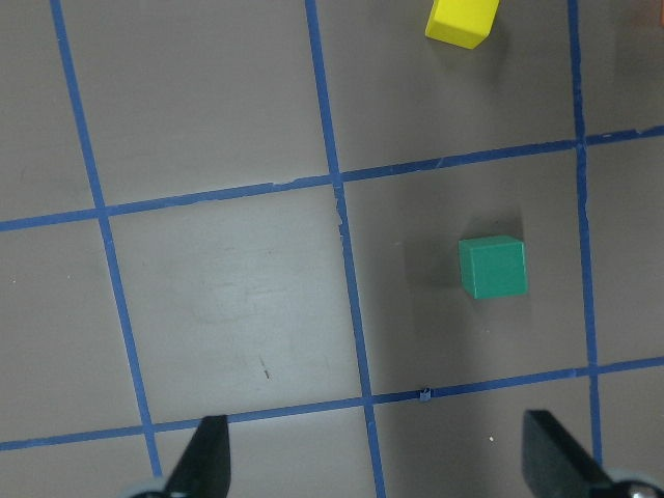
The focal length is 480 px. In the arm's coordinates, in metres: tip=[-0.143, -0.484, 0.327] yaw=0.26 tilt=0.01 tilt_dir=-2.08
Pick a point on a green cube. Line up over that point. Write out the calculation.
Green cube: pixel (492, 259)
Where the gripper would land: (350, 269)
Gap right in the image ≈ 0.128 m
Gap up in the image ≈ 0.015 m
Image right, in the arm's axes = (cos(yaw), sin(yaw)) = (cos(0.26), sin(0.26)) = (0.966, 0.257)
Image up, in the arm's axes = (-sin(yaw), cos(yaw)) = (-0.257, 0.966)
Move = gap right × image right + gap up × image up = 0.128 × (0.966, 0.257) + 0.015 × (-0.257, 0.966) = (0.120, 0.047) m
New position = tip + move = (-0.143, -0.484) + (0.120, 0.047) = (-0.023, -0.437) m
Length of the move = √(0.120² + 0.047²) = 0.129 m
Lined up already (within 0.02 m)? 0.129 ≥ 0.02, so no
